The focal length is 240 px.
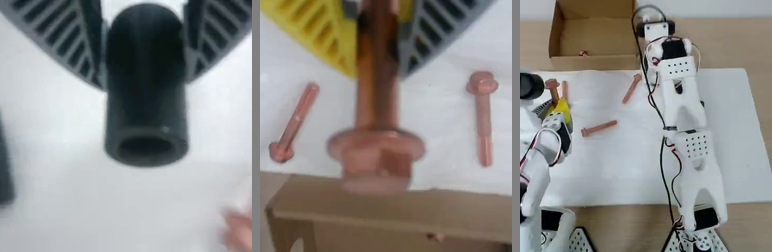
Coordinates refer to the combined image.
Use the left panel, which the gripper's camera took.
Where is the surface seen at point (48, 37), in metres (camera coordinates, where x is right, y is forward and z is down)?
(-0.030, 0.092, -0.035)

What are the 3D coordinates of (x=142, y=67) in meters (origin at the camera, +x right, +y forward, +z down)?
(0.007, 0.105, -0.026)

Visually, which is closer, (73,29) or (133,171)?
(73,29)

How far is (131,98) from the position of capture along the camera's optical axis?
0.329 ft

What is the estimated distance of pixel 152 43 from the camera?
0.109 m

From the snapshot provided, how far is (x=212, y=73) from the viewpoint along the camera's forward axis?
6.76 inches

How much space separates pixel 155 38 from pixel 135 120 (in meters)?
0.042

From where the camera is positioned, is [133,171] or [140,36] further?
[133,171]

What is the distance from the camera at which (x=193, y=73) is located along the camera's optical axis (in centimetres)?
11.8

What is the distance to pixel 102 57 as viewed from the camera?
0.118 meters

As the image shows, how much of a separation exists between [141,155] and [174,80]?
0.039 meters

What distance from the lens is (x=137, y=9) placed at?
11.8 centimetres

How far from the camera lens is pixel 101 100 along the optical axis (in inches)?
7.28

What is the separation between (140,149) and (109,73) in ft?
0.132

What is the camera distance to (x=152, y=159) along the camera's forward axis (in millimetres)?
118
